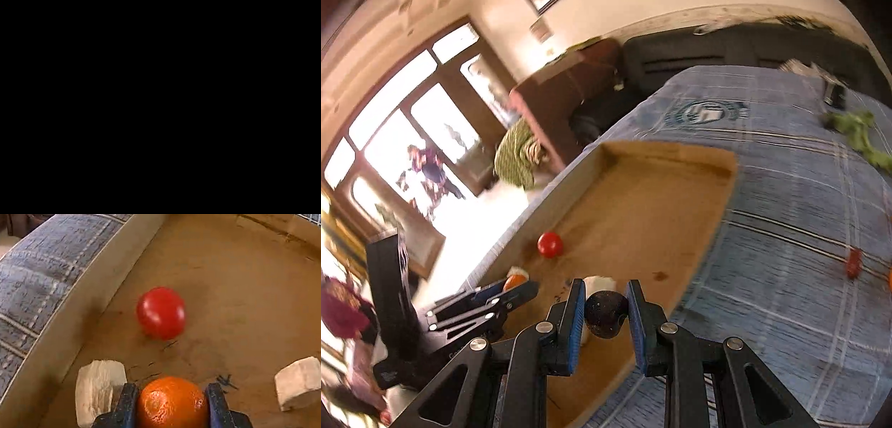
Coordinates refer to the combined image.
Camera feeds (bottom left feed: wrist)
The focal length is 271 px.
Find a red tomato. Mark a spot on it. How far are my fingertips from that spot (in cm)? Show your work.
Where the fingertips would meet: pixel (171, 391), depth: about 13.1 cm
Red tomato: pixel (160, 312), depth: about 15.1 cm
Ahead = object depth - fingertip depth = 15.1 - 13.1 = 2.0 cm
Right of the fingertips: about -0.6 cm
Down from the fingertips: about -3.9 cm
Total distance = sqrt(ahead^2 + right^2 + down^2) = sqrt(2.0^2 + (-0.6)^2 + (-3.9)^2) = 4.4 cm
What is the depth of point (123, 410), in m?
0.095
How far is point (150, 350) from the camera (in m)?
0.161
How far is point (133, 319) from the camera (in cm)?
17.2
